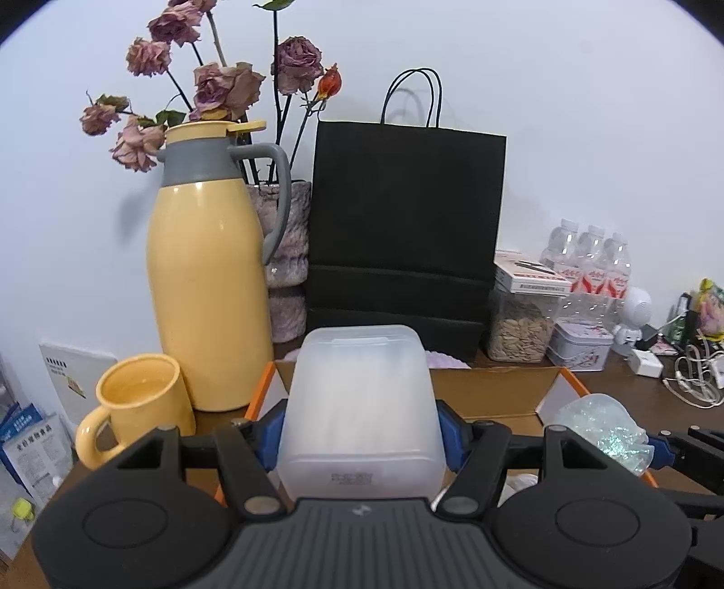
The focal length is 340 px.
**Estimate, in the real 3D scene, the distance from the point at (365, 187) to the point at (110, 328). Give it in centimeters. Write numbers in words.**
seventy centimetres

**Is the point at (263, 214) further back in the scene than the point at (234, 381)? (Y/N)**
Y

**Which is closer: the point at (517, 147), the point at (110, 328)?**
the point at (517, 147)

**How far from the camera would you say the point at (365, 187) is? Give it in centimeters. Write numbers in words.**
forty-one centimetres

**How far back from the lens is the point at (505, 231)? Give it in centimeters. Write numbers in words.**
fifty-one centimetres

